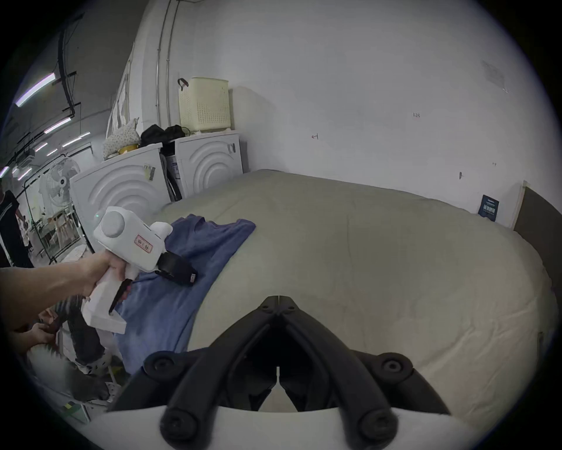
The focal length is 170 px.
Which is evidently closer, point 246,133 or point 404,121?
point 404,121

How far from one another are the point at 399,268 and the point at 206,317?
0.397m

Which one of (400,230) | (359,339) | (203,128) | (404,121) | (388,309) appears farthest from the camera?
(203,128)

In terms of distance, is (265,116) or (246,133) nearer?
(265,116)

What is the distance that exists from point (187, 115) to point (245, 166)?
68.9 centimetres

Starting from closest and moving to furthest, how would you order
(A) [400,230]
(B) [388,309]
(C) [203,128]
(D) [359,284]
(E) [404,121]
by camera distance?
(B) [388,309]
(D) [359,284]
(A) [400,230]
(E) [404,121]
(C) [203,128]

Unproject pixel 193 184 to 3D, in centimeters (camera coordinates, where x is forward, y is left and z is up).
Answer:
(95.3, 56.0, 26.5)

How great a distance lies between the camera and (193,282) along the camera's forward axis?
292 millimetres

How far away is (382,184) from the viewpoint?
88.3cm

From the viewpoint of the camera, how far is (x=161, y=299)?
0.851 feet

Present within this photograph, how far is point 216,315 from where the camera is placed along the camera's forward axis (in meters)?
0.243

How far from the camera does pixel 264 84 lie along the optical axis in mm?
970

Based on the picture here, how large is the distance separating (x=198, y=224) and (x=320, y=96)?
102.8 centimetres

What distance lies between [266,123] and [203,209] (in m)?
0.901

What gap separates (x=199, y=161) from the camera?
37.33 inches

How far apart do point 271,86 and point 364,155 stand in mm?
841

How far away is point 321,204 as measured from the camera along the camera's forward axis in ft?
2.012

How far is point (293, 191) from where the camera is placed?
0.755 m

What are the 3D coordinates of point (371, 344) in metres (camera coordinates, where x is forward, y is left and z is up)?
(0.179, -0.133, -0.174)

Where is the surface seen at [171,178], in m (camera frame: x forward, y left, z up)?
(0.880, 0.692, 0.298)

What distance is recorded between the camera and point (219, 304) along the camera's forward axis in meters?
0.263

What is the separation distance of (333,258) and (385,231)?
0.213 meters

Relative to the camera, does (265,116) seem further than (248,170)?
No
